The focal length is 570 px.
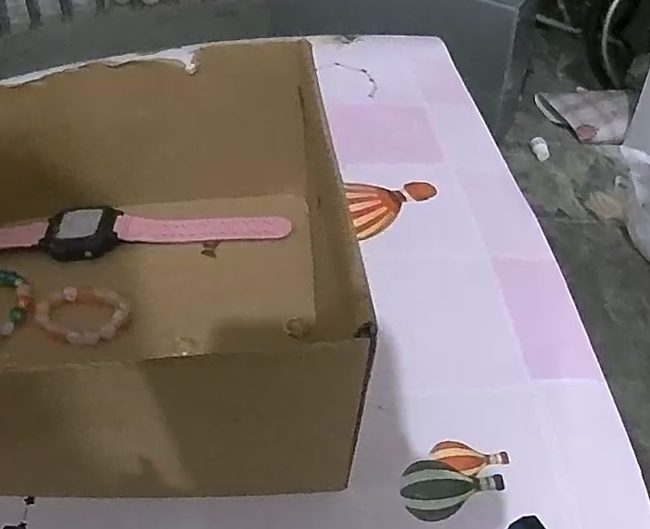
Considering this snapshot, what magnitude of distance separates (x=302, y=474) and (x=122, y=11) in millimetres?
2303

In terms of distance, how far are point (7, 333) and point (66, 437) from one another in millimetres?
143

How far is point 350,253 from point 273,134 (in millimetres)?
196

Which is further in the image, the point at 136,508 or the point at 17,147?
the point at 17,147

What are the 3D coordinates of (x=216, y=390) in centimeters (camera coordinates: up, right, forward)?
(-3.9, -3.4, 17.4)

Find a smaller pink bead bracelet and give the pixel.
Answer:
[83,316]

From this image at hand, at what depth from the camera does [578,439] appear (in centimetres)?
26.3

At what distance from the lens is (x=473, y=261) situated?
13.78 inches

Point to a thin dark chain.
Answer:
(26, 512)

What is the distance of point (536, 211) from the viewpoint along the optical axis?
1161 mm

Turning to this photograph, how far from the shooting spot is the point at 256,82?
33.3 centimetres

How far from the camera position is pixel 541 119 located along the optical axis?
4.728 ft

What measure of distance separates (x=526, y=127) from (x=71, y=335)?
135.0 cm

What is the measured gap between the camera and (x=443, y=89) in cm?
51.0

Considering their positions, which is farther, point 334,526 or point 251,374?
point 334,526

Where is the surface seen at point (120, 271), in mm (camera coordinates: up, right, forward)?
(-2, -125, 337)

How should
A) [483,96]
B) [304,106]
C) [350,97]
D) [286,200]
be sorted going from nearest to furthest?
[304,106], [286,200], [350,97], [483,96]

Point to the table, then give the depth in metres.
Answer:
(476, 353), 0.300 metres

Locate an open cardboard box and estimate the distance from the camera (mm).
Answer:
(49, 427), 184 mm

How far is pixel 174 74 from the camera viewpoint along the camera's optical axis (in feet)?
1.061

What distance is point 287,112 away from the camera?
0.349 meters

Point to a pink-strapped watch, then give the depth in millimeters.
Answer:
[86, 232], 342 millimeters
